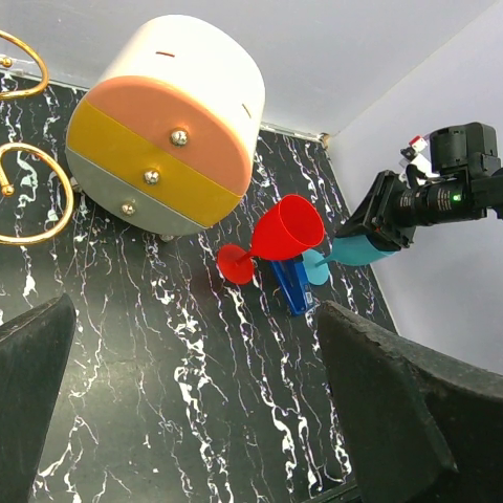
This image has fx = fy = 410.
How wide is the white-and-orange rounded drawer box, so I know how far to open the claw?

8.2 in.

